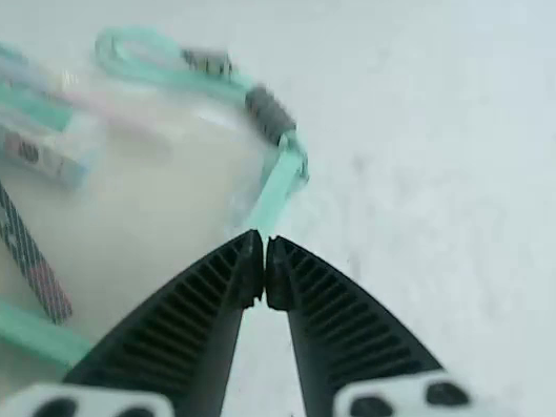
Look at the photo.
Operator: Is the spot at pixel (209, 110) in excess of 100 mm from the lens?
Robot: yes
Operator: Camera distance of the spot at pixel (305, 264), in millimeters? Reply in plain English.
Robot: The spot at pixel (305, 264) sits 124 mm from the camera.
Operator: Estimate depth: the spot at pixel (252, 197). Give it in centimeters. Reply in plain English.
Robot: In this image, the depth of the spot at pixel (252, 197) is roughly 26.8 cm.
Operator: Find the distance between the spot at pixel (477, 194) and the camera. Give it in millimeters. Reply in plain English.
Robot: From the lens, the spot at pixel (477, 194) is about 287 mm away.
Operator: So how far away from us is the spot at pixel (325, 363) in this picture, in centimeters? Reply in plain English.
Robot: The spot at pixel (325, 363) appears at a camera distance of 9.1 cm.
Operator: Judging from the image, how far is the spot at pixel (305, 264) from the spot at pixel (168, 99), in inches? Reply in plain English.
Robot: The distance separating the spot at pixel (305, 264) and the spot at pixel (168, 99) is roughly 8.7 in.
